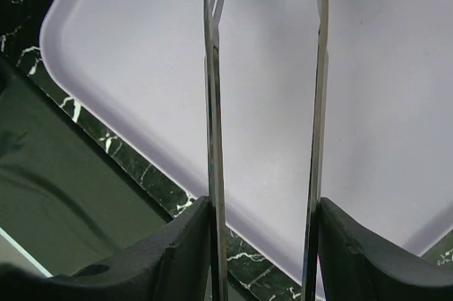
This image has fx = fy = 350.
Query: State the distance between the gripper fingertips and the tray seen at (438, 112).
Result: about 148 mm
